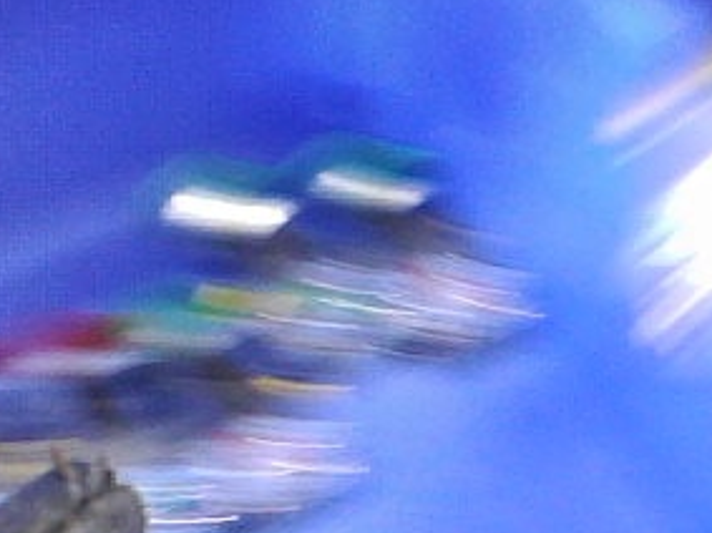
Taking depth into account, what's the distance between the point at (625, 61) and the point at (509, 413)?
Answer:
146 millimeters
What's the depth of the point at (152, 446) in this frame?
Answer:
379 millimeters
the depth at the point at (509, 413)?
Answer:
415 millimeters
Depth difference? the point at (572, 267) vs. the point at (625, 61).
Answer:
75 millimeters
